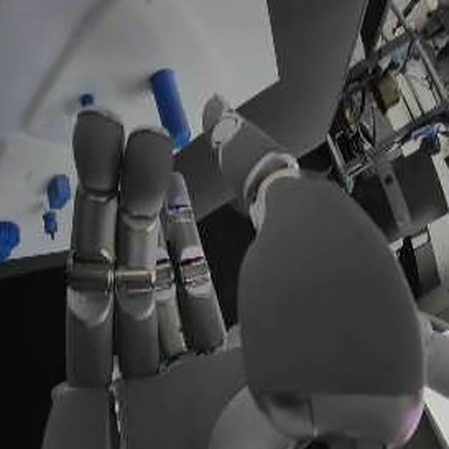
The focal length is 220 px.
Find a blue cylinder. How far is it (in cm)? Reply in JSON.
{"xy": [162, 83], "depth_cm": 12.6}
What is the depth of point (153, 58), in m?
0.12
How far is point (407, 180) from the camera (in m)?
0.88
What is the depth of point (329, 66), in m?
0.23
